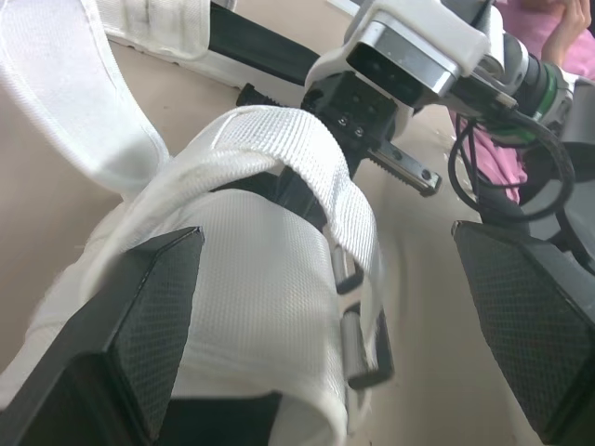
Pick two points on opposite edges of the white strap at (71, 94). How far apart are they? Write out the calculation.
Actual span ≈ 3.4 cm
Edges: (29, 116), (119, 71)
Apparent span = √((119 - 29)² + (116 - 71)²) = 101 px
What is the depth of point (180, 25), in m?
0.272
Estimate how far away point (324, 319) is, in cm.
11.7
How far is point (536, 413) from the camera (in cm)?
6.6
